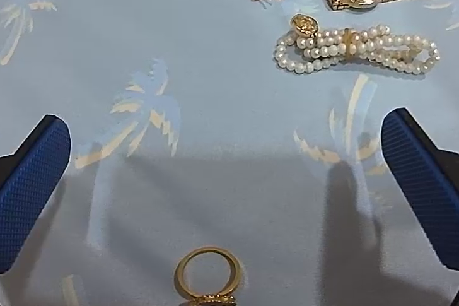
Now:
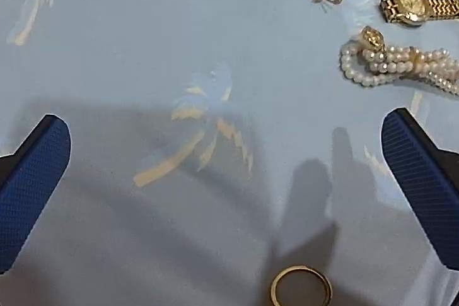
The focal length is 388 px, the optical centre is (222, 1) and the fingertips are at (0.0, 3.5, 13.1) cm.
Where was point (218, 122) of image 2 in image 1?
[150, 114]
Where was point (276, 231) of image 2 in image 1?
[195, 211]
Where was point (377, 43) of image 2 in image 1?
[308, 30]
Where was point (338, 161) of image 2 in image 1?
[264, 145]
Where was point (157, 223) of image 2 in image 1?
[90, 199]
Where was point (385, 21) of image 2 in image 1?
[330, 9]
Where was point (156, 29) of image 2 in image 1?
[109, 41]
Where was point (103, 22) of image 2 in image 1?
[69, 39]
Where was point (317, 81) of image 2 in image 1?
[250, 72]
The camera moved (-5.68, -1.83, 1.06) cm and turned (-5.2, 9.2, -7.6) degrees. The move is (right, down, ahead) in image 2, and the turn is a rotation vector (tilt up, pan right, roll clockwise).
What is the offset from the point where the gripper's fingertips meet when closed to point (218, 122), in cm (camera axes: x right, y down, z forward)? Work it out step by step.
In image 1: (150, 114)
Lens distortion: small
With the camera's turn undone = (150, 114) rotated by (5.2, -9.2, 7.6) degrees = (73, 66)
Disparity in x = 73 - 218 = -145 px
Pixels from centre = 73 - 222 = -149 px
Depth = (focal length · move right - pixels from centre · move ahead) / disparity = (388 · (-5.68) - (-149) · 1.06) / (-145) = (-2203.84 - (-157.94)) / (-145) = -2045.9 / (-145) = 14.1 cm
Right of the camera ≈ -0.2 cm
Down from the camera ≈ 4.6 cm
From the fingertips = (right, down, depth) - fingertips = (-0.2, 4.6, 14.1) - (0.0, 3.5, 13.1) = (-0.2, 1.1, 1.0) cm
Would closing now pinch that exact spot? maybe
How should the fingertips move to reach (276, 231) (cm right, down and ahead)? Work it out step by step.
In image 1: (195, 211)
Lens distortion: too large to triangulate
Estimated depth ≈ 11.3 cm
Right of the camera ≈ 1.8 cm
Down from the camera ≈ 7.7 cm
From the fingertips = (right, down, depth) - fingertips = (1.8, 7.7, 11.3) - (0.0, 3.5, 13.1) = (1.8, 4.2, -1.8) cm
Would closing now pinch that exact spot? no
